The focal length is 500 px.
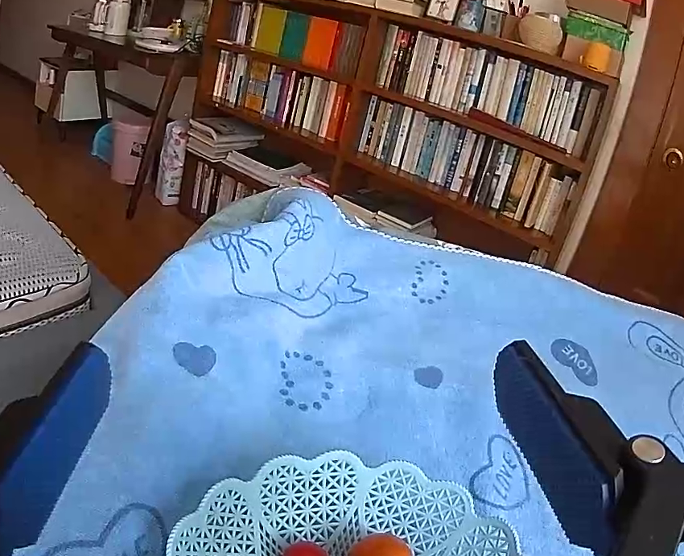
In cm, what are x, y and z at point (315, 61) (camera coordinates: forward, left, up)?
(177.5, 9.5, 82.8)

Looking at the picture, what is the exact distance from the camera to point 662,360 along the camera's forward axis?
59.2 cm

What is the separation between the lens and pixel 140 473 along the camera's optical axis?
0.840 feet

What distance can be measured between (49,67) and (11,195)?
206.4cm

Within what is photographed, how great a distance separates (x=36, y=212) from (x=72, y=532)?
1253 mm

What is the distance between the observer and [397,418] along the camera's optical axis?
41.3cm

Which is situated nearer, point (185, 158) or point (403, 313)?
point (403, 313)

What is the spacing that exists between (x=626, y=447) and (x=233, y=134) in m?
2.130

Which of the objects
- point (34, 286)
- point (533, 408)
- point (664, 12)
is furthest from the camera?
point (664, 12)

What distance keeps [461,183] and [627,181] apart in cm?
57.8

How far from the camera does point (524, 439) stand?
107 millimetres

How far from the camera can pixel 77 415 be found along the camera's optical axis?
96 mm

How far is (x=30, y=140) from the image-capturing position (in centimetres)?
255.8

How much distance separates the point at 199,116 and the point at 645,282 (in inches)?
76.97

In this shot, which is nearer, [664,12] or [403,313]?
[403,313]

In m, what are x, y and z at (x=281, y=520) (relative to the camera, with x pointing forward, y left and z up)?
(0.282, 0.034, -0.152)

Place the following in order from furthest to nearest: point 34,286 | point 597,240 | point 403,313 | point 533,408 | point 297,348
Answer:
point 597,240 → point 34,286 → point 403,313 → point 297,348 → point 533,408

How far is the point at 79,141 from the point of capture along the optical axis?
2.733 metres

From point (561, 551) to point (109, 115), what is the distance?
3.292 m

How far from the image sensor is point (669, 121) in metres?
1.286

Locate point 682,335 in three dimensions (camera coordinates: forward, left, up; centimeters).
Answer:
(63.7, -53.1, -10.8)

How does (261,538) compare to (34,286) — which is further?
(34,286)

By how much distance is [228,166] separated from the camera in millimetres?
1993
